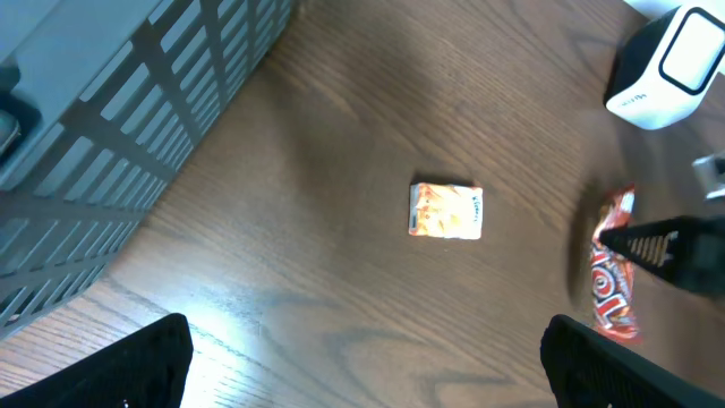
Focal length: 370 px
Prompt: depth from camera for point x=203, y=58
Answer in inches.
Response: 8.2

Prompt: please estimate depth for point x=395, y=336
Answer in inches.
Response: 15.0

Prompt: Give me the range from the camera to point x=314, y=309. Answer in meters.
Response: 0.362

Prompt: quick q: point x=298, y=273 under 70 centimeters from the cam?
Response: yes

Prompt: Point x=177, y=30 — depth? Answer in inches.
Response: 6.3

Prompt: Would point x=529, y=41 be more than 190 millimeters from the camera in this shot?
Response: yes

